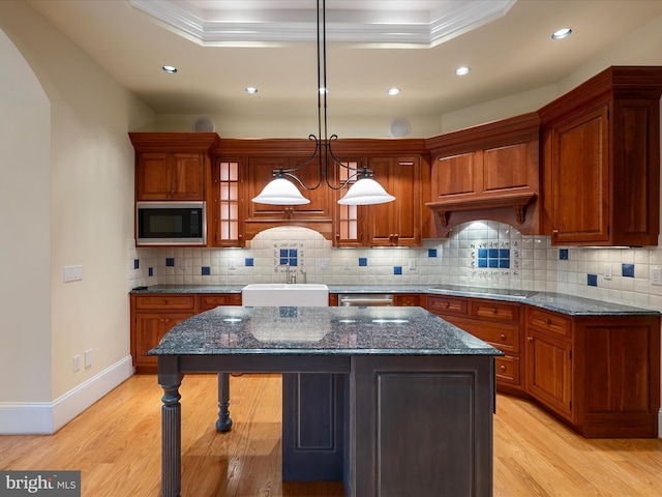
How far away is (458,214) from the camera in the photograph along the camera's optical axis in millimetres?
3785

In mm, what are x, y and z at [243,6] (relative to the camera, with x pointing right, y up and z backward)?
(-662, 1829, -2691)

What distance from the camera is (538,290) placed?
358 centimetres

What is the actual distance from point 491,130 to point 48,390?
4.26 metres

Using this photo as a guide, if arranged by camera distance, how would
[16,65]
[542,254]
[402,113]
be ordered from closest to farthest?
[16,65] → [542,254] → [402,113]

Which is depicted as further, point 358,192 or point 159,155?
point 159,155

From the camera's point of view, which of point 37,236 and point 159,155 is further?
point 159,155

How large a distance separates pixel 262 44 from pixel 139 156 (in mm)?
1923

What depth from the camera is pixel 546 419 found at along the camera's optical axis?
9.14 ft

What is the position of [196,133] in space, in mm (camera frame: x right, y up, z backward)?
(-1453, 1241, -3826)

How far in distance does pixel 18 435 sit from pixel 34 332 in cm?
73

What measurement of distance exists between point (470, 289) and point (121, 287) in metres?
3.51

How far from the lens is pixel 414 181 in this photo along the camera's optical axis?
13.1 feet

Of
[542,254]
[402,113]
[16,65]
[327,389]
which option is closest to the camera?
[327,389]

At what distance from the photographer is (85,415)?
283 cm

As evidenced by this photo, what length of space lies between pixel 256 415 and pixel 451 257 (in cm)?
269

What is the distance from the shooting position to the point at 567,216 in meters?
2.89

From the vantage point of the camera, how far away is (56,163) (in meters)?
2.63

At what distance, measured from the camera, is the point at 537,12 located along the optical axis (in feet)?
7.97

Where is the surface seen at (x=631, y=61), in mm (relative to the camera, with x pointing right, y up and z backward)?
(2272, 1411, -2688)

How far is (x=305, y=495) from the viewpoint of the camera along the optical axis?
1.90 metres

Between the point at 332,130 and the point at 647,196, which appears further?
the point at 332,130

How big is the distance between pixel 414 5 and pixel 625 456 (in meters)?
3.45
